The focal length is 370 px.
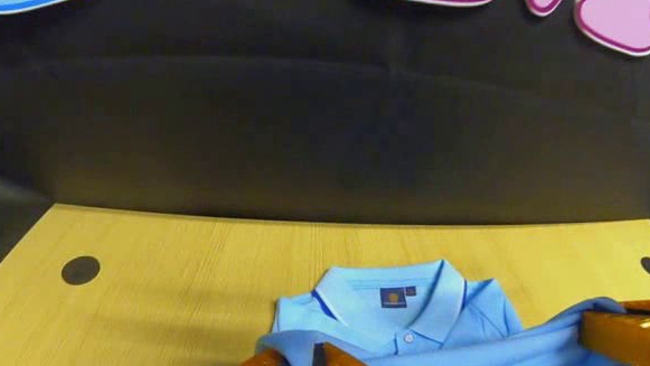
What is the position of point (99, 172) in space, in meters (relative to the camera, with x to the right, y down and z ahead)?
(-0.271, -0.014, 0.369)

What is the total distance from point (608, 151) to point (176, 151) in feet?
1.699

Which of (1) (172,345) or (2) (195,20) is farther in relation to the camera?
(1) (172,345)

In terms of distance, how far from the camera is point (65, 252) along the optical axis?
0.373 m

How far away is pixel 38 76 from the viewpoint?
0.824ft

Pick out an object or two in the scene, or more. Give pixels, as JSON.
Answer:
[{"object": "shirt", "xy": [477, 364]}]

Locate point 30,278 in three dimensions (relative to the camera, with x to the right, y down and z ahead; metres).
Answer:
(-0.361, 0.134, 0.316)

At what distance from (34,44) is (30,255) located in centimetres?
31.3

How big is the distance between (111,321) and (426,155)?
38.7 cm

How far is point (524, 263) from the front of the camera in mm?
411

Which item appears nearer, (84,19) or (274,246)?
(84,19)

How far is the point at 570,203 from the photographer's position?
1.424ft

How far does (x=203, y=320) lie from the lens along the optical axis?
0.328 metres

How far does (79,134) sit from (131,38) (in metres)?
0.150

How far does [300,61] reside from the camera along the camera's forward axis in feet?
0.895

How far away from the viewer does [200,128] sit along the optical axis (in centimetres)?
32.2

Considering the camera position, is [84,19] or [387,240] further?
[387,240]

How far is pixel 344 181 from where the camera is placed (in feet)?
1.296
